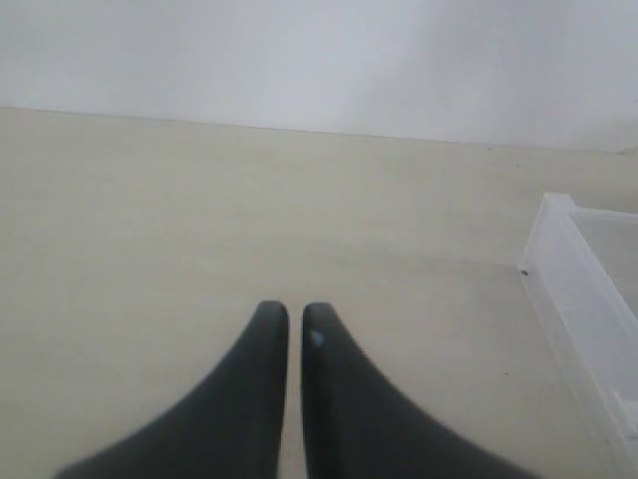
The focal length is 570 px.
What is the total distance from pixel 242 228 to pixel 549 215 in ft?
0.804

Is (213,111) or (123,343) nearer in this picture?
(123,343)

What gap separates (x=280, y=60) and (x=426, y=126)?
185mm

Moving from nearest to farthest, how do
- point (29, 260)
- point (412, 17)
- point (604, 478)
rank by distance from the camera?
point (604, 478) → point (29, 260) → point (412, 17)

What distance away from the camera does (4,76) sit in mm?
659

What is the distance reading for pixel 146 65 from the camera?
25.14 inches

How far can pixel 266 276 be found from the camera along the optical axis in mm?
437

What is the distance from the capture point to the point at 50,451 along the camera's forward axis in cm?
31.1

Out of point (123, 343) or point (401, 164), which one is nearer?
point (123, 343)

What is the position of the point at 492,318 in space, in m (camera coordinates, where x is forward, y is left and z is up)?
(0.412, -0.123, -0.056)

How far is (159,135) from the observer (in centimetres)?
63.5

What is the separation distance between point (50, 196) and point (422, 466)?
523mm

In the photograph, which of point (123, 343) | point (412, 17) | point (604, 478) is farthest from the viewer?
point (412, 17)

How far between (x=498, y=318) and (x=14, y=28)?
0.596m

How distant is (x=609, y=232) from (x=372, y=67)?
0.307m

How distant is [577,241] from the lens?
0.393 meters

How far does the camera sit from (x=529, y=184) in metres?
0.594

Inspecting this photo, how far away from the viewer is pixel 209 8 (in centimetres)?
60.0

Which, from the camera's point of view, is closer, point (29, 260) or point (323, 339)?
point (323, 339)

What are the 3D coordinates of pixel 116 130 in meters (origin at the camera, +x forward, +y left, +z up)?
(0.636, 0.230, 0.124)

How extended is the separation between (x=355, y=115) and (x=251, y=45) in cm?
14.2

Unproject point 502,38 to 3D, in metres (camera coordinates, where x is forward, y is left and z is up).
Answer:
(0.603, -0.195, 0.214)

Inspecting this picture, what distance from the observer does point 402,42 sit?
0.611m
